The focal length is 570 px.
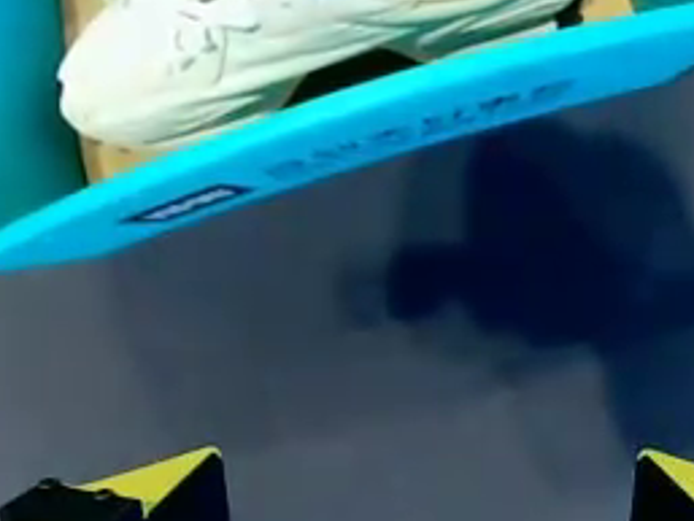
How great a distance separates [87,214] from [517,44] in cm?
16.5

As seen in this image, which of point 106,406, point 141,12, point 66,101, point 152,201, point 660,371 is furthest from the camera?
point 106,406

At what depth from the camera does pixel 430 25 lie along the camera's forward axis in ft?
0.713

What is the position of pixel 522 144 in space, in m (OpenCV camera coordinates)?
(0.096, -0.065, 0.300)

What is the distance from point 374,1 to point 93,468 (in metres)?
0.356

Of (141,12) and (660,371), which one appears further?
(660,371)

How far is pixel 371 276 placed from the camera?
1.050 ft

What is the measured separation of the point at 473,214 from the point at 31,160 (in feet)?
0.846

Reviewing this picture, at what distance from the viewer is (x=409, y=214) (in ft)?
1.029

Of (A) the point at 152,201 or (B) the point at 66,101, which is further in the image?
(B) the point at 66,101

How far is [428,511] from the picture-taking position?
12.87 inches

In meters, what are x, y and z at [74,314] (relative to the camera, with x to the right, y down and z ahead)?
(-0.187, 0.036, 0.355)

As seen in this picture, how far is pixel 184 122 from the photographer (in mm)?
275

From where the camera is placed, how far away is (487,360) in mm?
313

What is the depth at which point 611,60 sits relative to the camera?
18.9 cm

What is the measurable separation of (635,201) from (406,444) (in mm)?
196

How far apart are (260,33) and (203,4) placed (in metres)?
0.031

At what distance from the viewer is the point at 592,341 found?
11.91 inches

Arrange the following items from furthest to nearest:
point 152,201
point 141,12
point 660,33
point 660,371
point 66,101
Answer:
1. point 660,371
2. point 66,101
3. point 141,12
4. point 152,201
5. point 660,33

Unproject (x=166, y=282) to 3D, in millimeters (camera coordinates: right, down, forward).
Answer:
(-113, 13, 341)

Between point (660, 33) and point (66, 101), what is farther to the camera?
point (66, 101)

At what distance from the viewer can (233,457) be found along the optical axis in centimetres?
34.4

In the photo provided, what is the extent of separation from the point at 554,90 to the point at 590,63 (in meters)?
0.044
